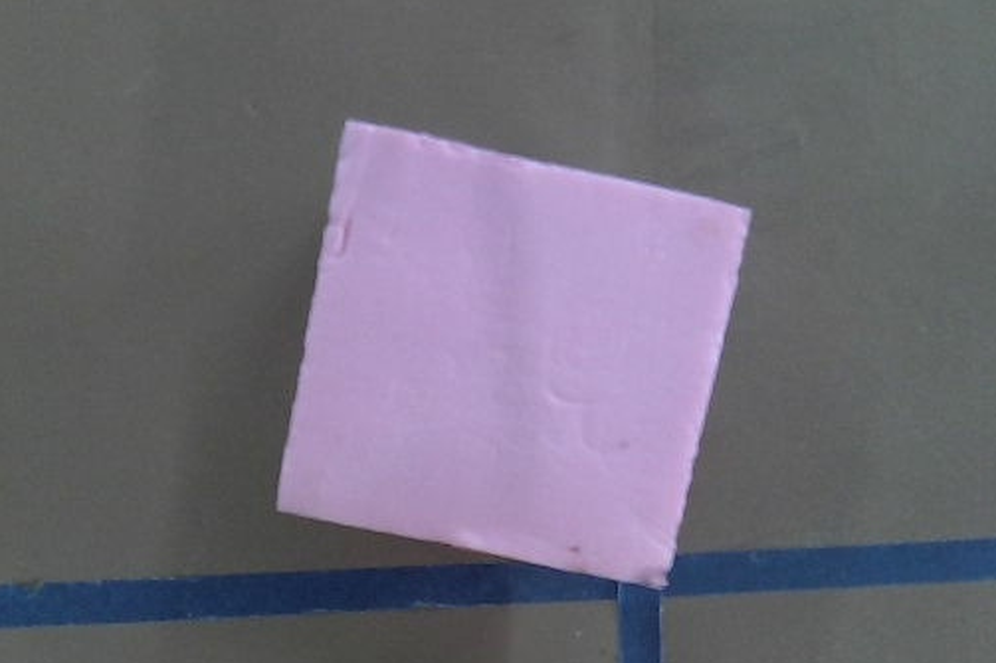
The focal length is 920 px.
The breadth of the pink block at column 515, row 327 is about 6.1 cm.
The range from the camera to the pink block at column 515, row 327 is 13.7 cm.
